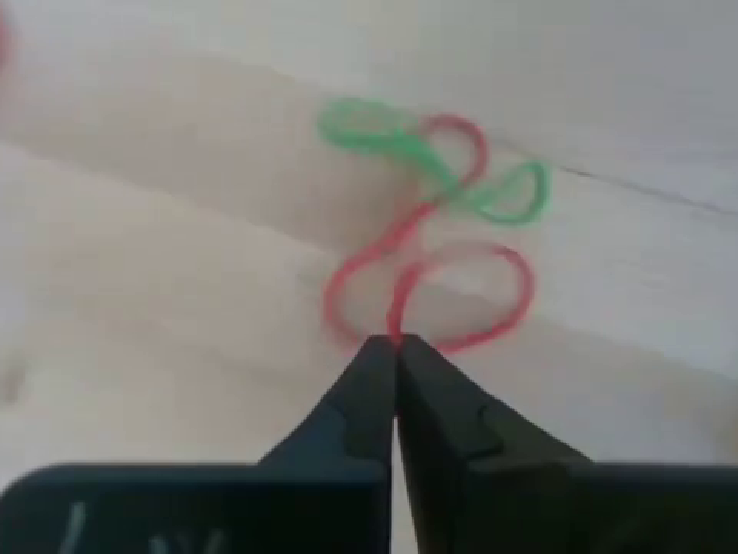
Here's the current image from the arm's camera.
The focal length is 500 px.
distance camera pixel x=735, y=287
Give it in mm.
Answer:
155 millimetres
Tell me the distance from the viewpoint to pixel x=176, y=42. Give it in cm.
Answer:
15.3 centimetres
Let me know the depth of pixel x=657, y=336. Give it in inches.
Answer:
6.3 inches
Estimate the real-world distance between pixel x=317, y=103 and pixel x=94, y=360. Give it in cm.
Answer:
11.9 centimetres
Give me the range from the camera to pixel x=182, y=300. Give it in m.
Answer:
0.167 metres
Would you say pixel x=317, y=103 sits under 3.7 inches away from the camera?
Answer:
nope
